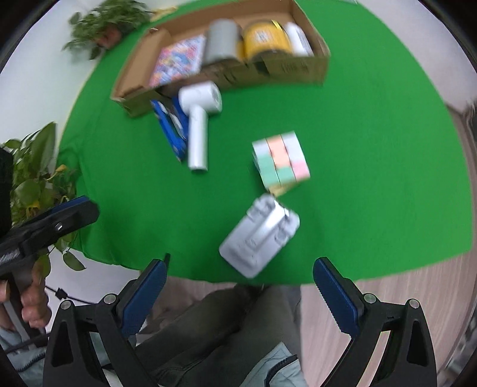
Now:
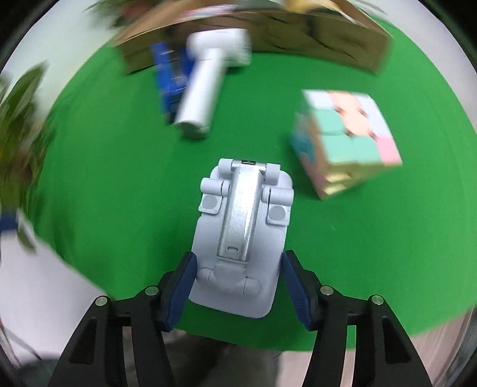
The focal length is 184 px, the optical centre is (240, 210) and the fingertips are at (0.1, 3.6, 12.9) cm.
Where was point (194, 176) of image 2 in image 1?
[208, 197]
